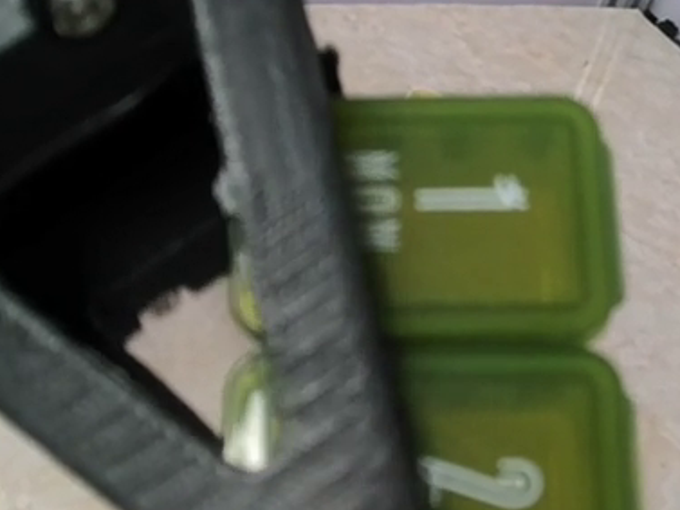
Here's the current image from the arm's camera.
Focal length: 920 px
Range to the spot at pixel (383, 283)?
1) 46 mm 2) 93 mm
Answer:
2
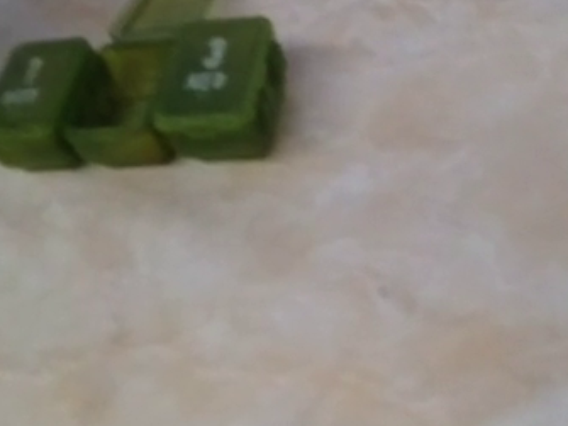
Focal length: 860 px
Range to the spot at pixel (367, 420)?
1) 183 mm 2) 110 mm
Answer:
1
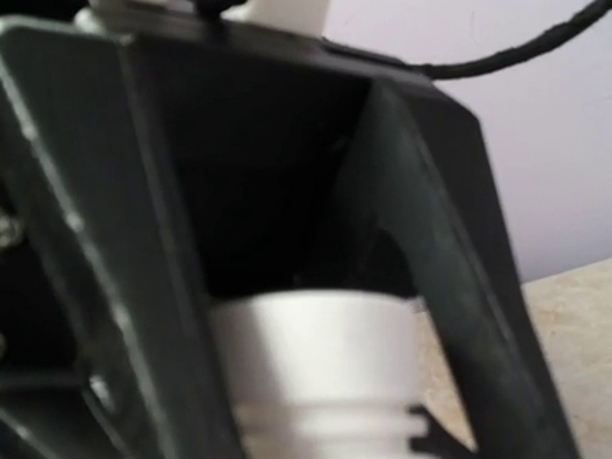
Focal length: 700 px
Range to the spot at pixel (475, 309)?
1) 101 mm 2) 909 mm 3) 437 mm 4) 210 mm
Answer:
1
